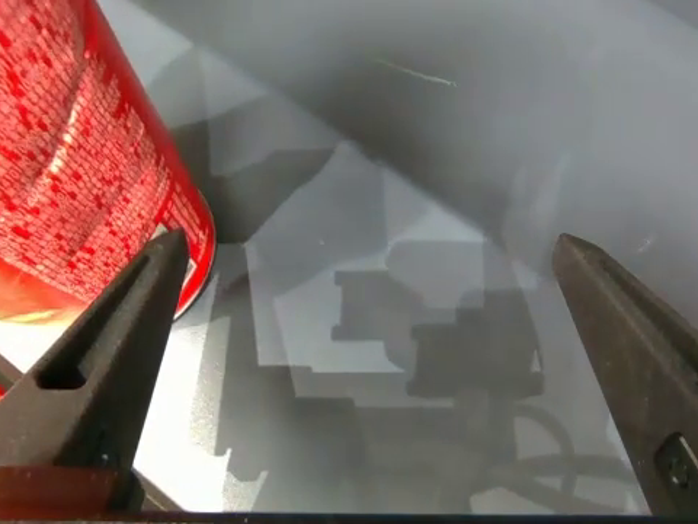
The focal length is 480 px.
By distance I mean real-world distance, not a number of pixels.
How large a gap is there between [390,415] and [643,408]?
0.336 feet

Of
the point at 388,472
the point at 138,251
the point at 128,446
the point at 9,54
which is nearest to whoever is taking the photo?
the point at 9,54

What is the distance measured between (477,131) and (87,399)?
18.3 centimetres

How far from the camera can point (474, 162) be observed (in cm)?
20.4

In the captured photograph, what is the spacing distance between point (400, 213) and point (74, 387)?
0.471 ft

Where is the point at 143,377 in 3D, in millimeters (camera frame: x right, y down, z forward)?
(-40, 22, 92)

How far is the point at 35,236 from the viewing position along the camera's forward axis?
0.090 metres

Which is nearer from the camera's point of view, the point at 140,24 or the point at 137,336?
the point at 137,336

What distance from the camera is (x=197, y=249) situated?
0.487ft

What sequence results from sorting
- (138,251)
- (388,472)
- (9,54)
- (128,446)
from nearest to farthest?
(9,54) < (128,446) < (138,251) < (388,472)

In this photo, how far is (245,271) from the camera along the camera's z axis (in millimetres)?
187

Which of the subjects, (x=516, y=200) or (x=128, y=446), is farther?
(x=516, y=200)

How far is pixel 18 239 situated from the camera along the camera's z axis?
8.7 cm

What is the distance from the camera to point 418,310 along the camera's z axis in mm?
186

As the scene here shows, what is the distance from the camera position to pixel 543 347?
0.613 feet

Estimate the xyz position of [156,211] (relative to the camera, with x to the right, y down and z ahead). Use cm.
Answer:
(-4.9, -1.3, 11.9)

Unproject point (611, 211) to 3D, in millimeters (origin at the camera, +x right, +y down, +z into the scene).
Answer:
(108, -21, 197)

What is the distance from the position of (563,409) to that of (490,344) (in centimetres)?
3.6

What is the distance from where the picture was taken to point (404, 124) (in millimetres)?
207

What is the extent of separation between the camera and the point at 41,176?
0.083m

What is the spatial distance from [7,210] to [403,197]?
0.145 meters

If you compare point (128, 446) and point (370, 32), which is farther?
point (370, 32)

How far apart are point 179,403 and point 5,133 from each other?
4.95 inches
